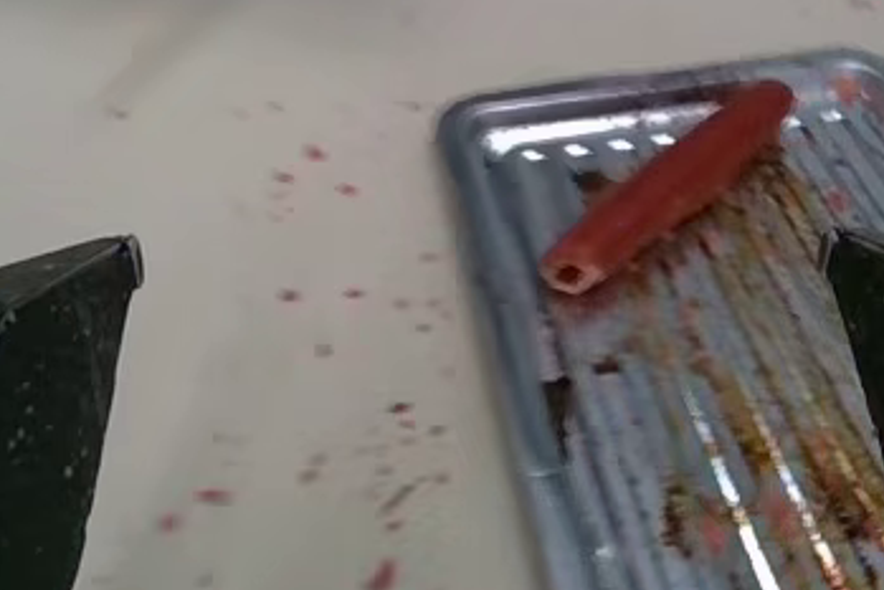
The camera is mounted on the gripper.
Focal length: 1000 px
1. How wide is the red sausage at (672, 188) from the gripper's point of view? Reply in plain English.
The width across the red sausage at (672, 188) works out to 1.6 centimeters.
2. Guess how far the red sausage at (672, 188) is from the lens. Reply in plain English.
By my estimate, the red sausage at (672, 188) is 24.8 centimeters from the camera.
